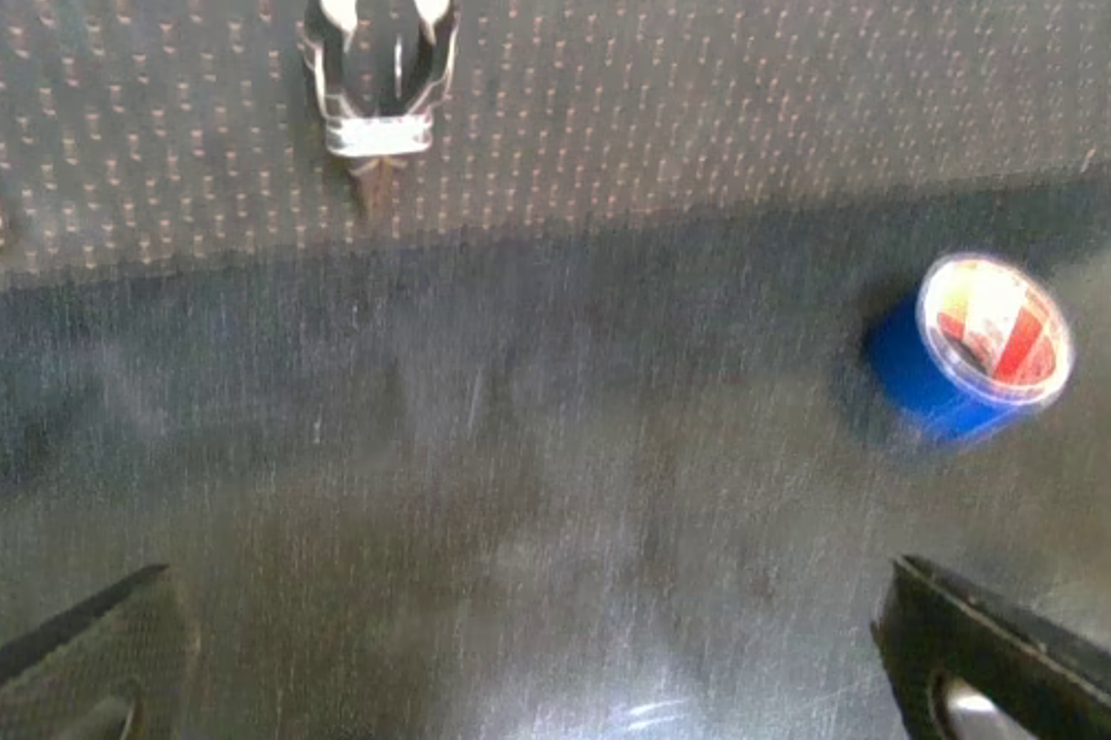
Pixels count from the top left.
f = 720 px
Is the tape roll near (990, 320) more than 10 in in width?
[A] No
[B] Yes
[A] No
